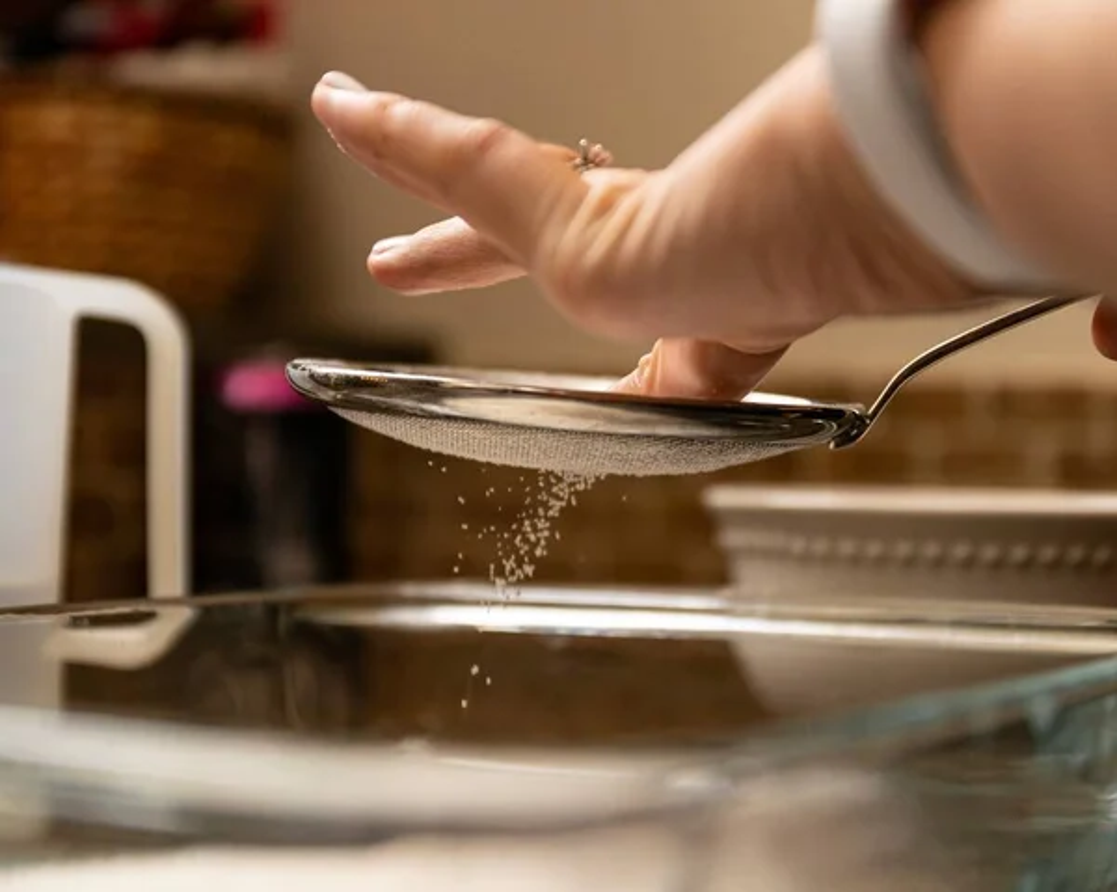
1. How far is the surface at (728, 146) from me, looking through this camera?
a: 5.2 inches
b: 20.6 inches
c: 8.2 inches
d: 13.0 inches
b
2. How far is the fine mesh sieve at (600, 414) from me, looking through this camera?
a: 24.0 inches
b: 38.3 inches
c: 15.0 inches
a
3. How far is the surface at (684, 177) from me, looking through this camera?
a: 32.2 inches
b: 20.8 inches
b
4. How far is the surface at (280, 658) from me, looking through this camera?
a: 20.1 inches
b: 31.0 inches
b
